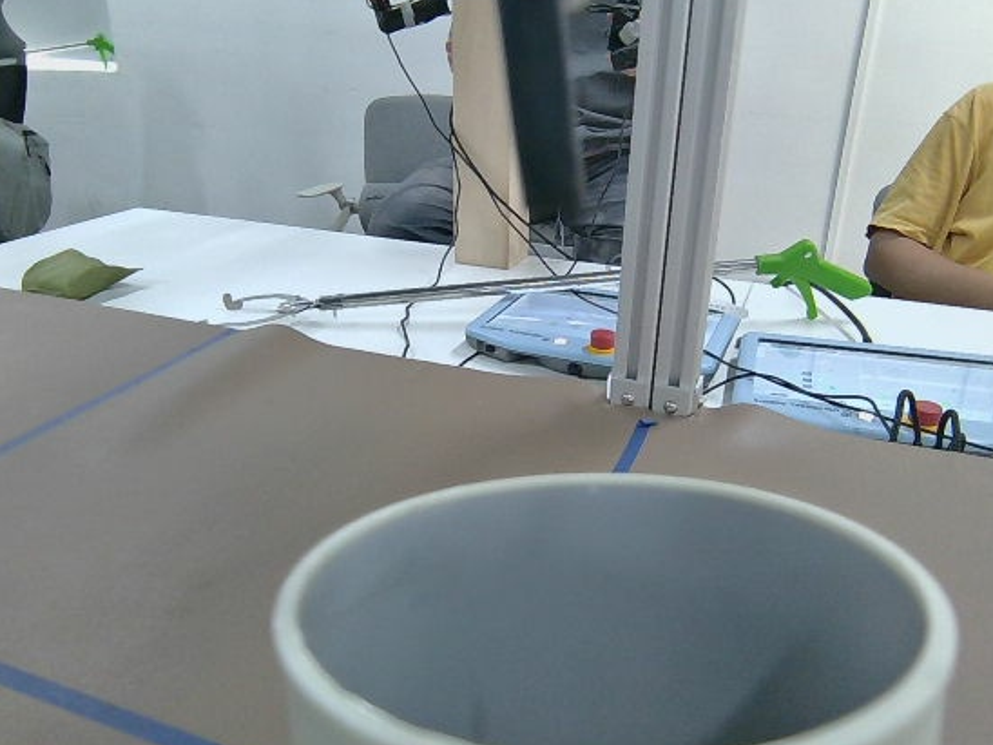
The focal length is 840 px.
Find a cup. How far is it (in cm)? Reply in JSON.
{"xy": [582, 648], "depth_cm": 13.6}
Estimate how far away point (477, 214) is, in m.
1.293
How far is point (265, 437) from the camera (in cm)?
58.8
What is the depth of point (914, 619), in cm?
12.4
